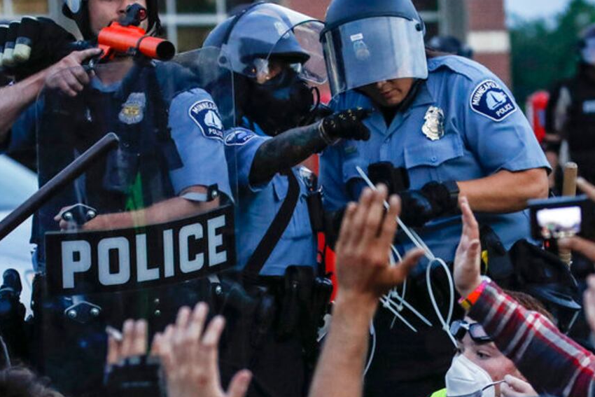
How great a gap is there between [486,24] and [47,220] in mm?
21227

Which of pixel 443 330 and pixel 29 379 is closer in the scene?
pixel 29 379

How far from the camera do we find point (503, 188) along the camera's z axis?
467 cm

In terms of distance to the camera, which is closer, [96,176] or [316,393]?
[316,393]

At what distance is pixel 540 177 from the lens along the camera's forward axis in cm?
473

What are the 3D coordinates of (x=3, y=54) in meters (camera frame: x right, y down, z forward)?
(-0.80, -0.39, 4.45)

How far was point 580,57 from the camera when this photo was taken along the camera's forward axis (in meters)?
11.5

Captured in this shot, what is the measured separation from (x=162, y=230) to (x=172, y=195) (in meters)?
0.11

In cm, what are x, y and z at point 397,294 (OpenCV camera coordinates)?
(29, 28, 473)

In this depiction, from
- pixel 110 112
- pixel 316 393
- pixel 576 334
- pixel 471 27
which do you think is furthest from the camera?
pixel 471 27

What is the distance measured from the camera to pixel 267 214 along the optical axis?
4664 mm

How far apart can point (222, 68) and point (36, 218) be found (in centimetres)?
67

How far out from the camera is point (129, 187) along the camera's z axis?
4257mm

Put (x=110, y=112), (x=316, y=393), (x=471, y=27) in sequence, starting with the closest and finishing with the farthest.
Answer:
1. (x=316, y=393)
2. (x=110, y=112)
3. (x=471, y=27)

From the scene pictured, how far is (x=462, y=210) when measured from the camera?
3.91 m

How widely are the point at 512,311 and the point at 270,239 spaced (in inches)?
48.2

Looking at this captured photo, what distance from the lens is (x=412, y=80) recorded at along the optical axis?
481 centimetres

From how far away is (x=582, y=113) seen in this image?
11296 millimetres

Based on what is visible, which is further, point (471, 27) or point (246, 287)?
point (471, 27)

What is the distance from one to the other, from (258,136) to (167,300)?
65 centimetres

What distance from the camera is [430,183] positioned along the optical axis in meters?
4.56

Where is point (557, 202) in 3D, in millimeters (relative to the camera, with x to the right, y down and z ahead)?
(631, 10, 3994)

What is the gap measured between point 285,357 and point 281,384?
0.26 ft
